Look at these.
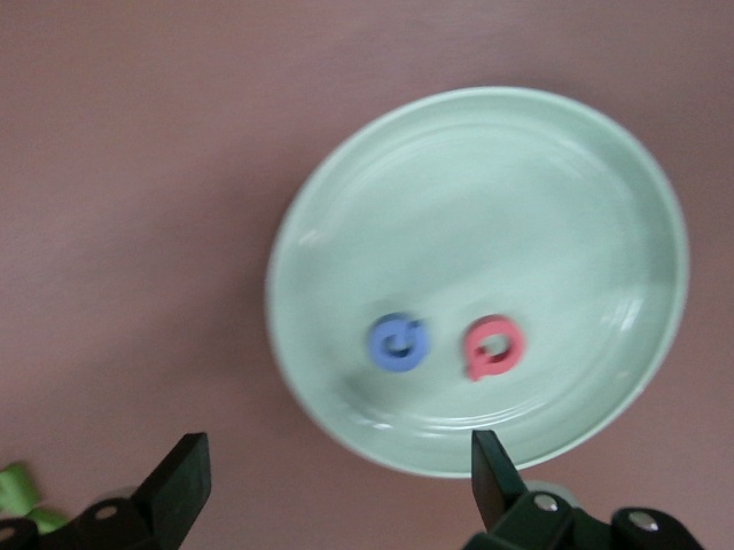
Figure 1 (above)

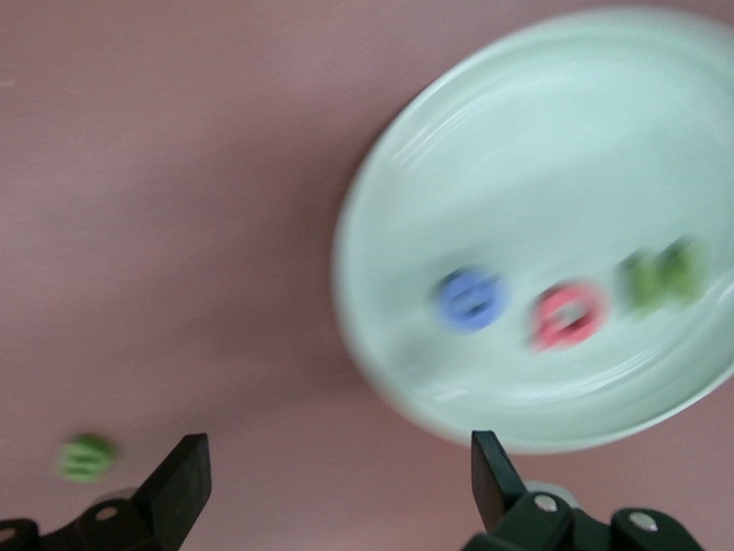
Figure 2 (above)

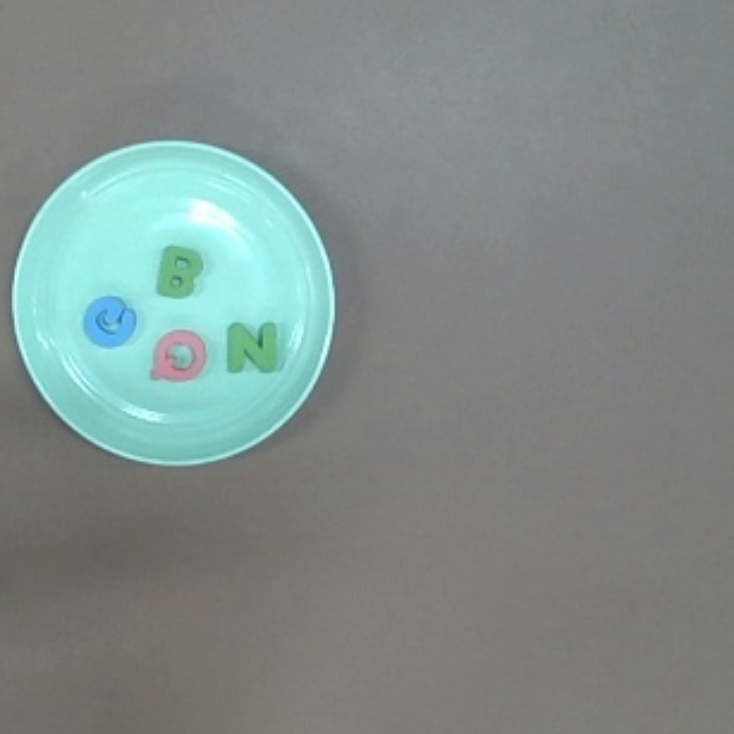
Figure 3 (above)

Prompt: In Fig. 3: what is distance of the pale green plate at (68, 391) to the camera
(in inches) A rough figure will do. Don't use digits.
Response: twenty-three inches

